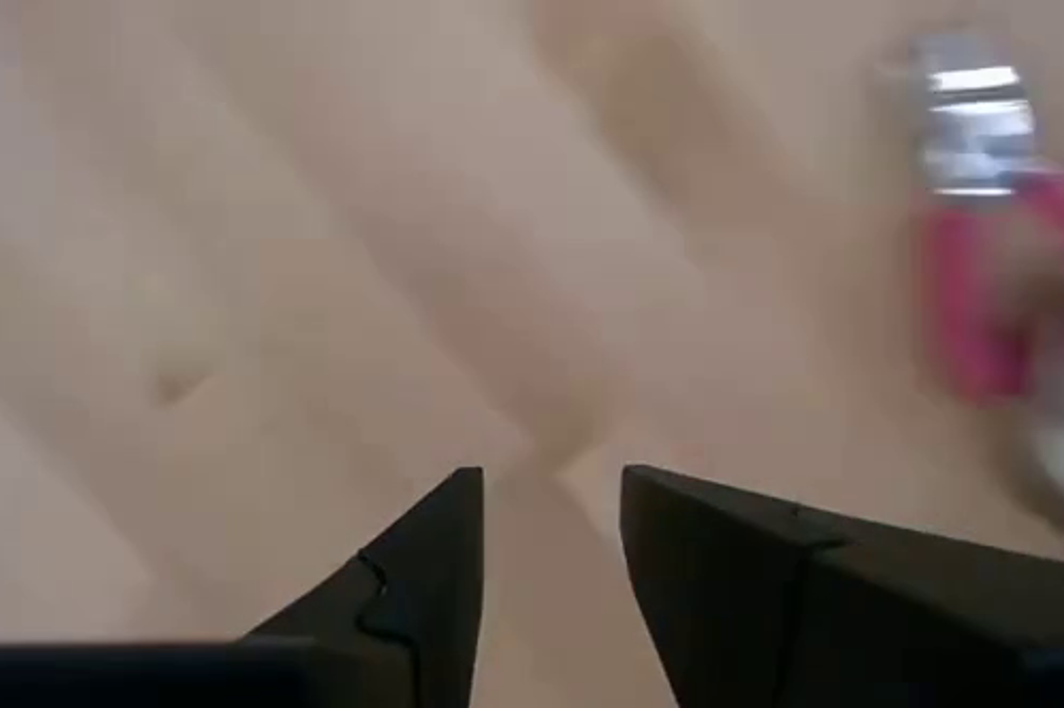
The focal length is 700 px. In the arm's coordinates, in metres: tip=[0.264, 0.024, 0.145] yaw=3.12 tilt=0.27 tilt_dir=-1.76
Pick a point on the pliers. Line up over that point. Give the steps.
Pliers: pixel (960, 295)
Where the gripper would land: (505, 391)
Error right in the picture ≈ 0.181 m
Error up in the picture ≈ 0.038 m
Picture right, in the arm's axes = (cos(yaw), sin(yaw)) = (cos(3.12), sin(3.12)) = (-1.000, 0.022)
Picture up, in the arm's axes = (-sin(yaw), cos(yaw)) = (-0.022, -1.000)
Move = error right × picture right + error up × picture up = 0.181 × (-1.000, 0.022) + 0.038 × (-0.022, -1.000) = (-0.182, -0.034) m
Goal = tip + move = (0.264, 0.024) + (-0.182, -0.034) = (0.082, -0.010) m
Distance to move = √((-0.182)² + (-0.034)²) = 0.185 m
Lined up before moving (within 0.02 m)? 0.185 ≥ 0.02, so no
